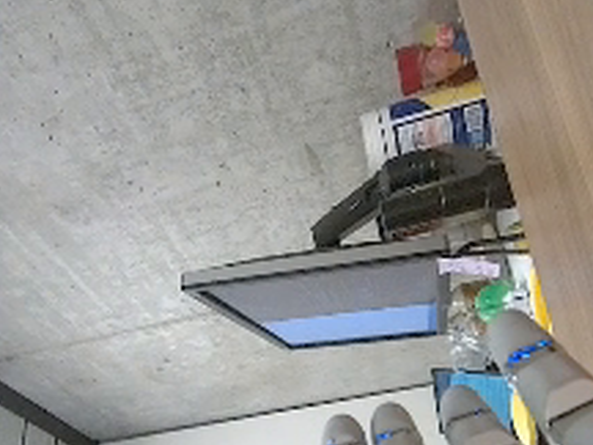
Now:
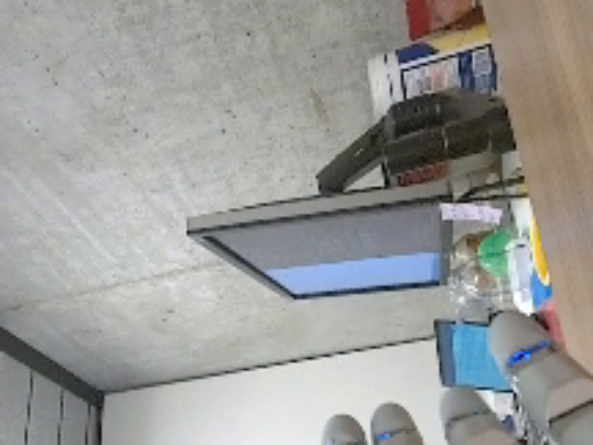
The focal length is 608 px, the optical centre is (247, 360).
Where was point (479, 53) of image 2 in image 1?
[472, 108]
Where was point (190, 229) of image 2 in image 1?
[186, 284]
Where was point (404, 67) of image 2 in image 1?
[398, 122]
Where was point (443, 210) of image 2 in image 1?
[440, 264]
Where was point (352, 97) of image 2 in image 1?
[346, 150]
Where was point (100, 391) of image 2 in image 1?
[94, 440]
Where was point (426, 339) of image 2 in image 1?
[424, 385]
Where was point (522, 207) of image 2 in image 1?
[521, 261]
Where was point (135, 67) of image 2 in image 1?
[131, 122]
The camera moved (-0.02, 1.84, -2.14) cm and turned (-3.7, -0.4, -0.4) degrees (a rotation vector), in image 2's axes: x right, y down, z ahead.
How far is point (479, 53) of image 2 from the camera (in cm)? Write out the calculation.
In image 1: (472, 108)
Lens distortion: small, but non-square pixels can throw off triangulation
Estimated depth ≈ 95.6 cm
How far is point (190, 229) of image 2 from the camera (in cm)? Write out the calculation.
In image 1: (186, 284)
Lens distortion: small, but non-square pixels can throw off triangulation
Estimated depth ≈ 89.1 cm
